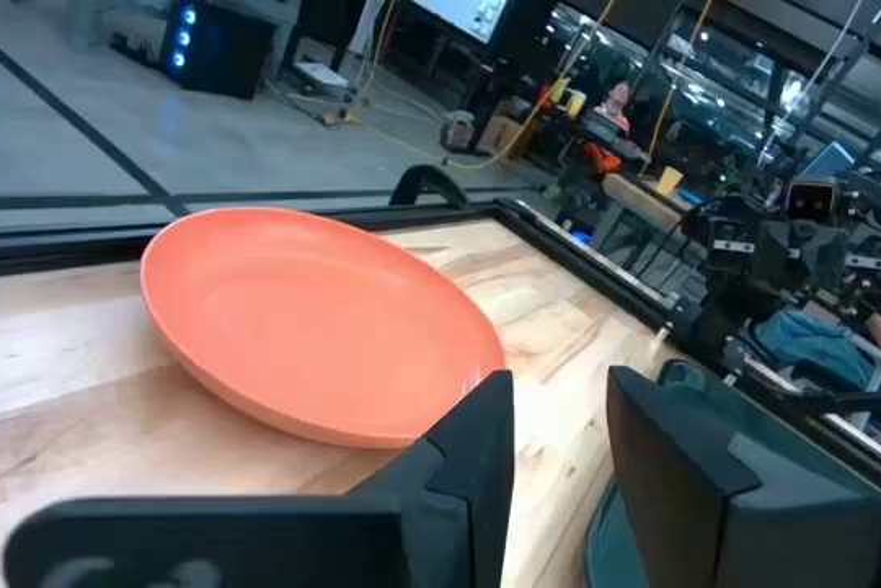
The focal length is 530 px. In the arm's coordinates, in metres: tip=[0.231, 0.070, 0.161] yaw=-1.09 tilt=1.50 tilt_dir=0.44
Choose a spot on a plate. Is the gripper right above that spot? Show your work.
Plate: pixel (310, 335)
Where the gripper would land: below the picture
Offset right in the picture ≈ -0.076 m
Offset up in the picture ≈ 0.236 m
Picture right, in the arm's axes = (cos(yaw), sin(yaw)) = (cos(-1.09), sin(-1.09)) = (0.462, -0.887)
Picture up, in the arm's axes = (-sin(yaw), cos(yaw)) = (0.887, 0.462)
Move = offset right × picture right + offset up × picture up = -0.076 × (0.462, -0.887) + 0.236 × (0.887, 0.462) = (0.174, 0.176) m
Goal = tip + move = (0.231, 0.070) + (0.174, 0.176) = (0.405, 0.246) m
Length of the move = √(0.174² + 0.176²) = 0.247 m
Lined up (within 0.02 m)? 0.247 ≥ 0.02, so no
